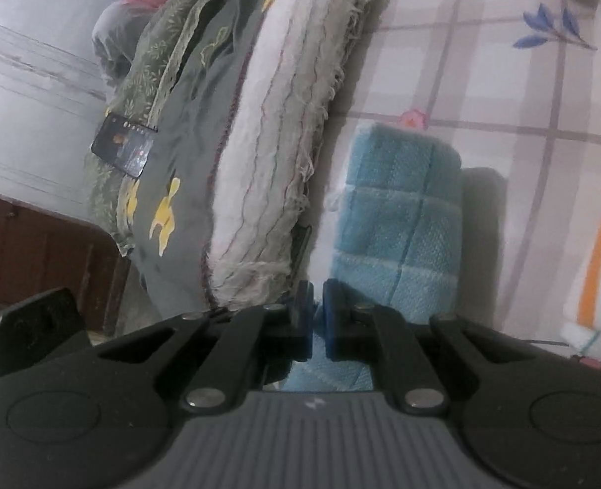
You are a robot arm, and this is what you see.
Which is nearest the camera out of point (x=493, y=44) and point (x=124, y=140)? point (x=493, y=44)
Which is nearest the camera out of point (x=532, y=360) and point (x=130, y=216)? point (x=532, y=360)
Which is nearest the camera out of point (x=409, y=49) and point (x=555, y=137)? point (x=555, y=137)
